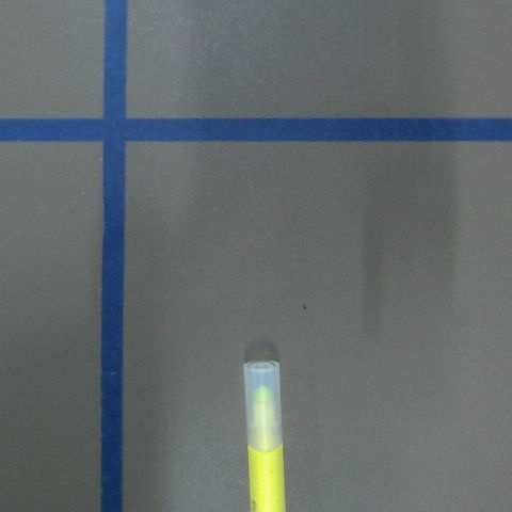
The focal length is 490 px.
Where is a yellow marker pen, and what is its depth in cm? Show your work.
Location: (260, 373)
Endpoints: (248, 437), (281, 435)
Apparent span = √((281 - 248)² + (437 - 435)²) = 33 px
True span ≈ 1.5 cm
Distance = focal length × true span / apparent span = 490 × 1.5 / 33 = 22.3 cm
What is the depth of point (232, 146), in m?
0.211
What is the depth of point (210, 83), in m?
0.210
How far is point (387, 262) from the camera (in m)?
0.214
